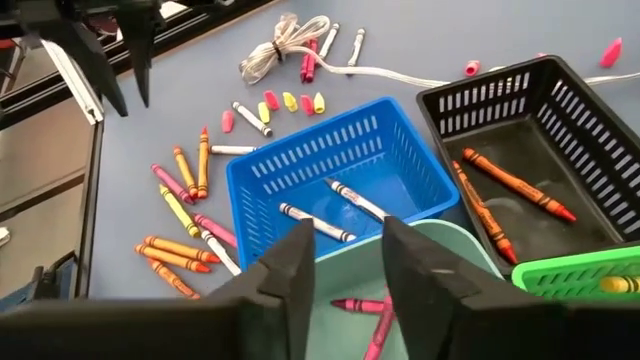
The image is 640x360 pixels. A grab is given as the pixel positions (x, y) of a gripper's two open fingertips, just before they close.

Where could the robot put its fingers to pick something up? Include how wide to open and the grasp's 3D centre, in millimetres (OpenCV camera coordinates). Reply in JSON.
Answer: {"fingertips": [[301, 127], [327, 85]], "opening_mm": 65, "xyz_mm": [-4, -82, 364]}

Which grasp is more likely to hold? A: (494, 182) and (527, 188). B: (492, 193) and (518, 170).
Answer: B

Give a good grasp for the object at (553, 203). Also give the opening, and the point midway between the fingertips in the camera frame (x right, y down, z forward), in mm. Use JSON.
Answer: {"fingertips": [[497, 197], [522, 173]], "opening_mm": 30, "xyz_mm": [153, 5, 257]}

